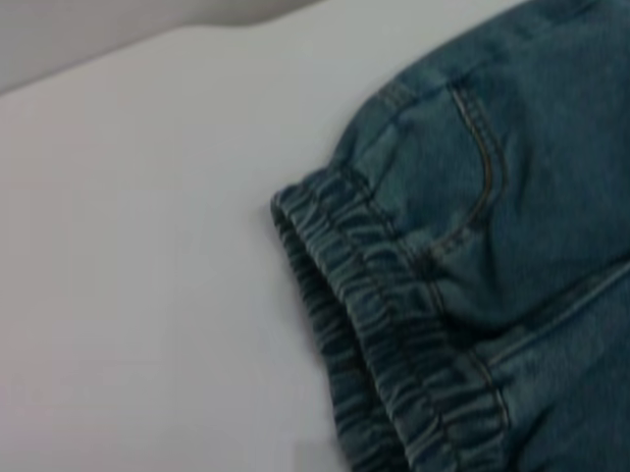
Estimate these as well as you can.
The waistband at (x=384, y=342): more than 19 cm from the lens or not? Format: JSON
Answer: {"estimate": true}
What's the 3D distance the spot at (x=390, y=217) to the waistband at (x=384, y=342) in centimeters? Format: JSON
Answer: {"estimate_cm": 6.5}
How far from the camera would you say the spot at (x=476, y=155) is in centimeters? Format: JSON
Answer: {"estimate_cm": 32.2}
How far is the spot at (x=511, y=312) to the spot at (x=613, y=101) in centimeters? Format: JSON
Answer: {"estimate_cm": 13.1}
How much distance lies between the spot at (x=325, y=58) and the spot at (x=476, y=155), point to point in centimeters? Format: JSON
Answer: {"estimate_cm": 11.2}
